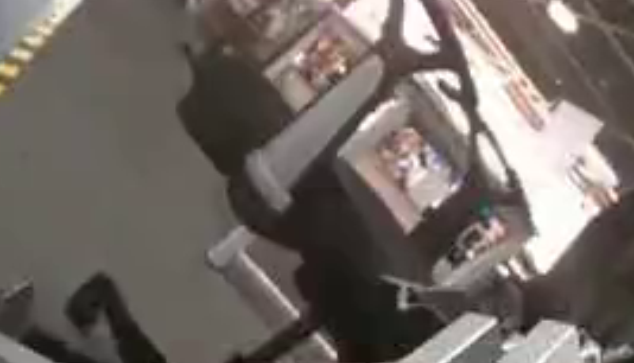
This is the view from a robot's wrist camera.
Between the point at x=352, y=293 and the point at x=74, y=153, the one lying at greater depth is the point at x=74, y=153.
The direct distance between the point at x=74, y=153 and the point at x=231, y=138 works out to one hundred two centimetres.
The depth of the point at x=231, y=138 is eighty-five centimetres.
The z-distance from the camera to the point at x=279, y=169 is seventy-nine centimetres.
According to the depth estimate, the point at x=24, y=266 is one hundred twenty-three centimetres from the camera.
